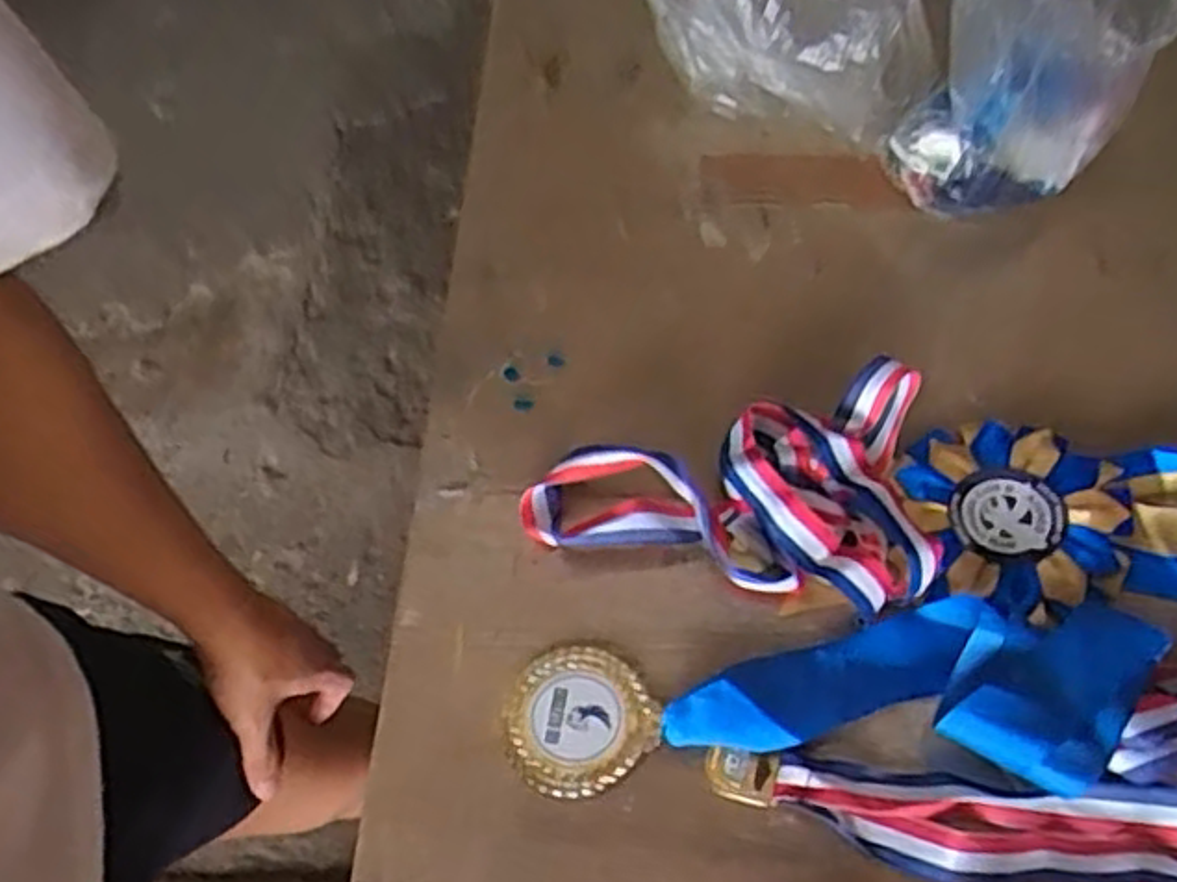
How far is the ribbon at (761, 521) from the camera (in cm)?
57.0
